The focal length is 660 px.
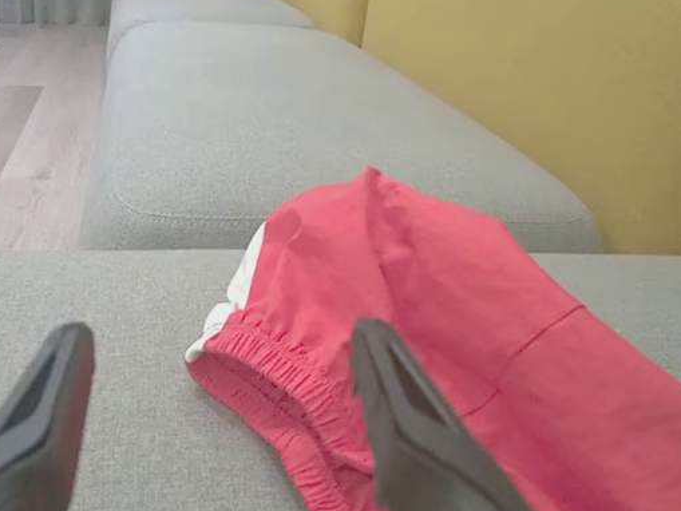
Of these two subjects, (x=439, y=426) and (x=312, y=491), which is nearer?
(x=439, y=426)

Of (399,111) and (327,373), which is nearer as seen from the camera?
(327,373)

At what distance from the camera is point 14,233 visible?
1225mm

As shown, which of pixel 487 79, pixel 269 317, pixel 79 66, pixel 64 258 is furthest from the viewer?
pixel 79 66

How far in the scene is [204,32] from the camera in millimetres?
1383

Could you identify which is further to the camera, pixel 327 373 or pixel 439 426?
pixel 327 373

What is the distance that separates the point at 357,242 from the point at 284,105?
0.595m

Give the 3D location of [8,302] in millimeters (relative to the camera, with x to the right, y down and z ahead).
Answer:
(-206, 29, 376)

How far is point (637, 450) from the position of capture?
0.253 metres

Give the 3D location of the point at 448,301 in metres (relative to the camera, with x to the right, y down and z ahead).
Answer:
(0.046, 0.020, 0.298)

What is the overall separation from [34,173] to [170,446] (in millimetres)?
1436

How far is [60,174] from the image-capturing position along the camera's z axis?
152.5 centimetres

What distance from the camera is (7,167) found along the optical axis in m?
1.524

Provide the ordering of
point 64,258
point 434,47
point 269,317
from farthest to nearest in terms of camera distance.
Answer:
point 434,47 → point 64,258 → point 269,317

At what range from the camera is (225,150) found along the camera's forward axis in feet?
2.371

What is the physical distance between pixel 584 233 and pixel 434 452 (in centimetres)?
74.5

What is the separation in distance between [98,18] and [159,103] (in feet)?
9.931

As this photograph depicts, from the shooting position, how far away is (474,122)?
1025 millimetres

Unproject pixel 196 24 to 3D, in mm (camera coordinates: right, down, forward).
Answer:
(-335, -537, 1498)

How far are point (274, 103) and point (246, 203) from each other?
280mm

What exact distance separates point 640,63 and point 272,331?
0.663m

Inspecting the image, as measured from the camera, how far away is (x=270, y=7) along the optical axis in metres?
1.999

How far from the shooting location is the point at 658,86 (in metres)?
0.771
